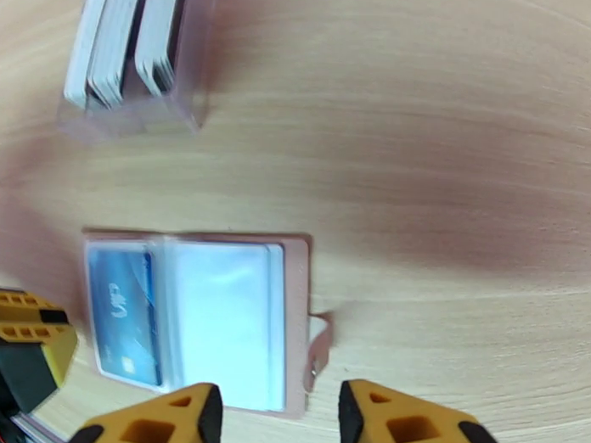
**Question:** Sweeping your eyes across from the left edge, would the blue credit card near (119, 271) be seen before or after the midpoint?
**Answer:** before

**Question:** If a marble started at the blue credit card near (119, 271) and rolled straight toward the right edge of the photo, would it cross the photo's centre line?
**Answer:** yes

